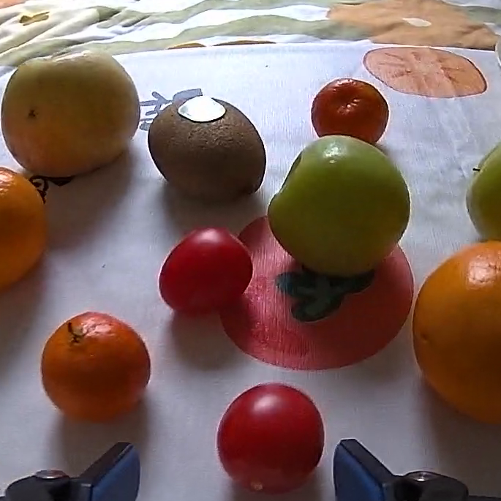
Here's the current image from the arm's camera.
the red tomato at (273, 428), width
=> About 0.030 m
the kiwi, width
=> About 0.049 m
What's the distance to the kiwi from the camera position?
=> About 0.226 m
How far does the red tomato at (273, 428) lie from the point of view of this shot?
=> About 0.150 m
